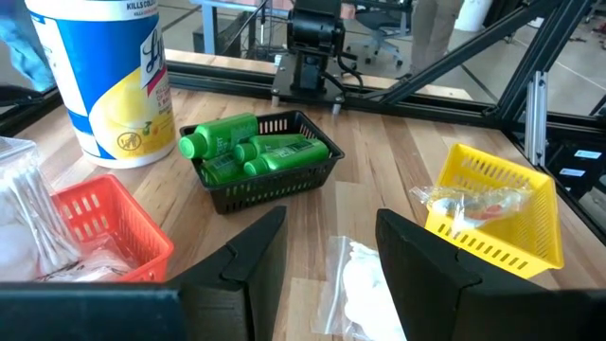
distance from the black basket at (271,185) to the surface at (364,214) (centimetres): 11.1
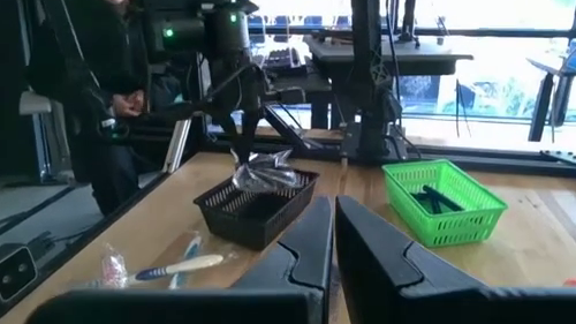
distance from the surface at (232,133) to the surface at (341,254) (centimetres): 41.9
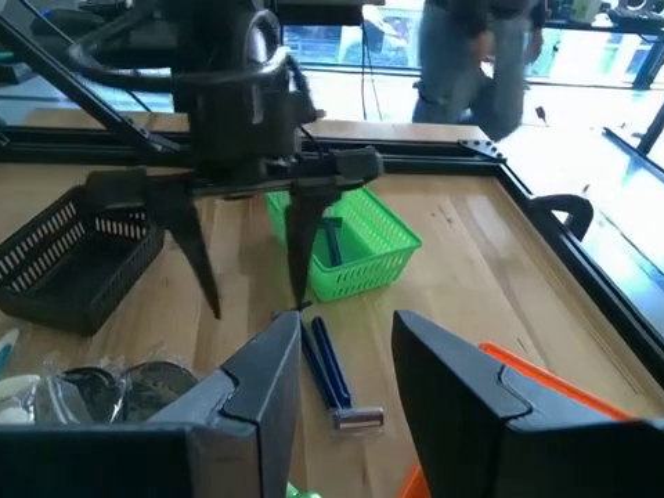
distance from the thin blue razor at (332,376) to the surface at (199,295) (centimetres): 15.6
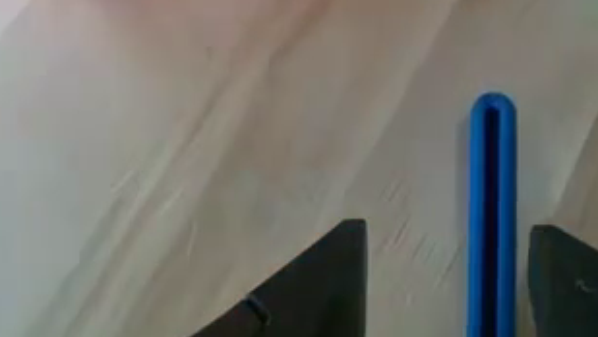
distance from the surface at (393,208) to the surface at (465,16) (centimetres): 5.2
